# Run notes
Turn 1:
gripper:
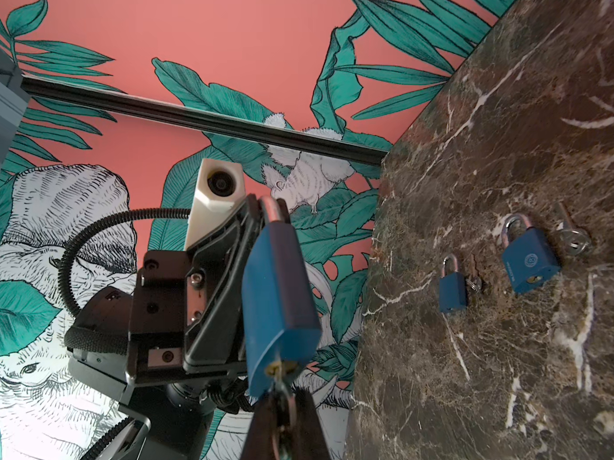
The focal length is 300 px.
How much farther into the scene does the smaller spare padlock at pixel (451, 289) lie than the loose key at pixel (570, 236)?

By about 0.113 m.

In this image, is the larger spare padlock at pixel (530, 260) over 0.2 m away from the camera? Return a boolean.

true

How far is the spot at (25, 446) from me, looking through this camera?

Its depth is about 0.581 m.

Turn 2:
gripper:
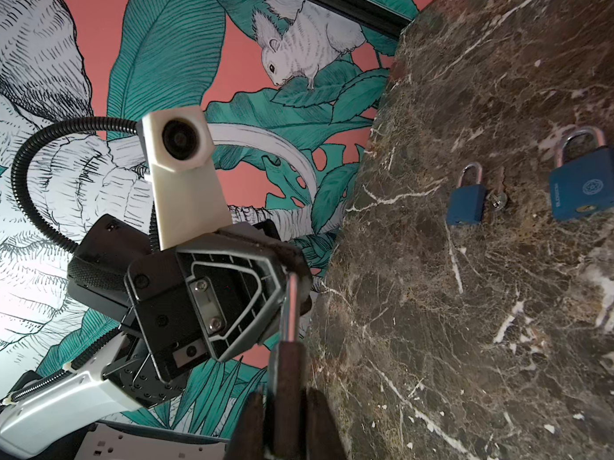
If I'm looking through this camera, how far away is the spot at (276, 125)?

Roughly 0.647 m from the viewpoint.

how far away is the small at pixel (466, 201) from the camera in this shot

0.318 m or so.

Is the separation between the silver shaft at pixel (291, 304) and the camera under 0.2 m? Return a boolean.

true

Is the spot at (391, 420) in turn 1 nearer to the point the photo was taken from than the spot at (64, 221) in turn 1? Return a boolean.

true

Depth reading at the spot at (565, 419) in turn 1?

Around 0.210 m.

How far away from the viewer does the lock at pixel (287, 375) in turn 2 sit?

0.085 m from the camera.

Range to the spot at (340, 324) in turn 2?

About 0.535 m.

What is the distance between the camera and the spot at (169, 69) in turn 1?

It's roughly 0.618 m from the lens.

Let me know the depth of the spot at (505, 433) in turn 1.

About 0.252 m from the camera.

